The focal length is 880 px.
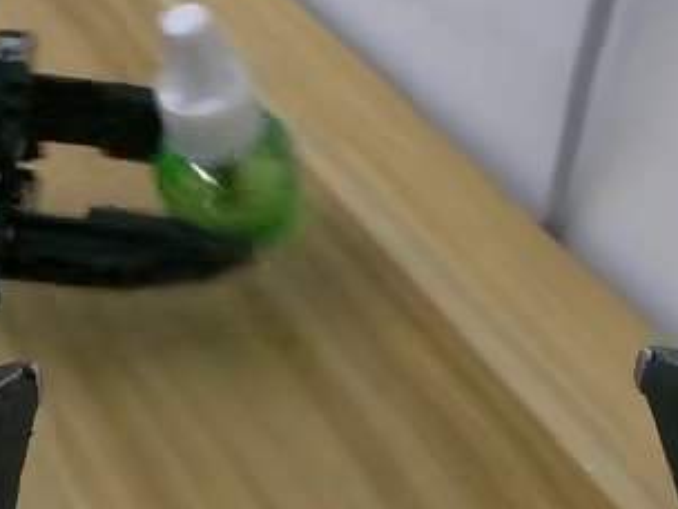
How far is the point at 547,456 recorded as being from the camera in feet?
0.867

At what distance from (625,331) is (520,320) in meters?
0.034

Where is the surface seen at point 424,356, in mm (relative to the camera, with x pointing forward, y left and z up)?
(286, -27, -33)

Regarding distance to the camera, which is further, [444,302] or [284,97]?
[284,97]

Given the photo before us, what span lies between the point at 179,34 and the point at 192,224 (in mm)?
55

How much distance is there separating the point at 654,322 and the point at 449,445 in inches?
3.91

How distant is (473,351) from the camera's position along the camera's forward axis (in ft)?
0.943

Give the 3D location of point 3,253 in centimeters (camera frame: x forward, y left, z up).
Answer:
(23.2, 9.2, 0.0)

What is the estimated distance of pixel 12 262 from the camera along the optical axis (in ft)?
0.770

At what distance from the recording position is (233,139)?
25.7cm

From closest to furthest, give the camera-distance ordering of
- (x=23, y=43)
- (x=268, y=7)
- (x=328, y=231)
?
(x=23, y=43) → (x=328, y=231) → (x=268, y=7)

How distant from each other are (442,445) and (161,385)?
0.092 meters

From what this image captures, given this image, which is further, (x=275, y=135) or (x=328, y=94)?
(x=328, y=94)

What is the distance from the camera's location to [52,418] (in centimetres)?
27.3

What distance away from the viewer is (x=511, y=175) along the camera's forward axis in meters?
0.355

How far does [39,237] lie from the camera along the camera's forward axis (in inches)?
9.24

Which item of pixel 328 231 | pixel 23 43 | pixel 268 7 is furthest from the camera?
pixel 268 7

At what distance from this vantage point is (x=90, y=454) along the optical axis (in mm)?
265

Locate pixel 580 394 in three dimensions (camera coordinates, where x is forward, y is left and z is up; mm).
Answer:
(277, -75, -44)

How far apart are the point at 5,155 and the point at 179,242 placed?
5.4 cm

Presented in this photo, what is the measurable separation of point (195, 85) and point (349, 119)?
11.9 cm

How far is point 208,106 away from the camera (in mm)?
250
